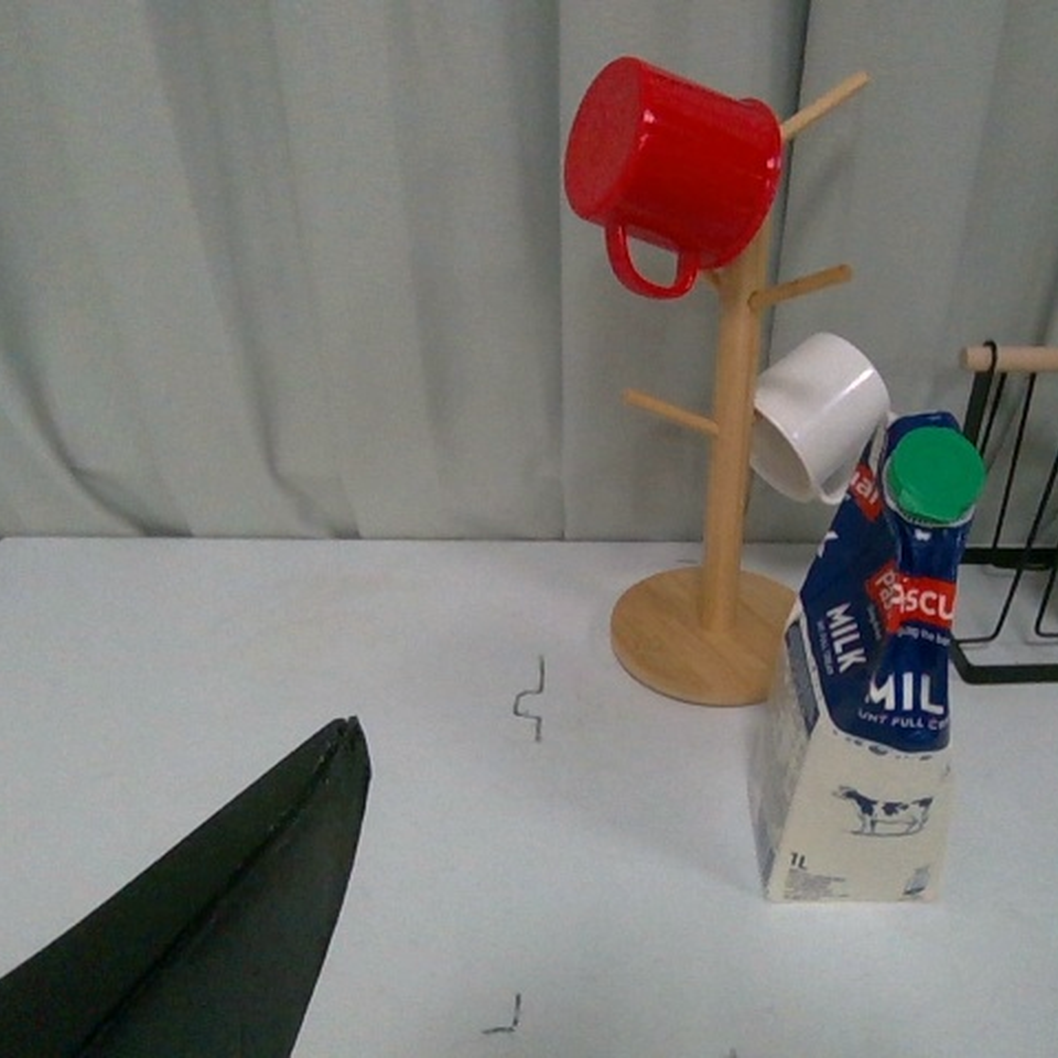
**Question:** Which of the cup or the green cap at (935,468) would throw a shadow covering more area if both stood equally far from a single light?
**Answer:** the cup

**Question:** To grab the green cap at (935,468) from the side while staying clear of the cup, approach from its right or left side, camera's view?
**Answer:** right

**Question:** Interpolating halfway from the green cap at (935,468) toward the cup, is the new point to the right or left of where you started?
**Answer:** left

**Question:** Viewing this photo on a small screen that starts at the top and scrolls down, which of the cup or the green cap at (935,468) comes into view last?
**Answer:** the green cap

**Question:** If a gripper carried one of them right in front of its camera, which would leave more of the scene visible, the cup or the green cap at (935,468)?
**Answer:** the green cap

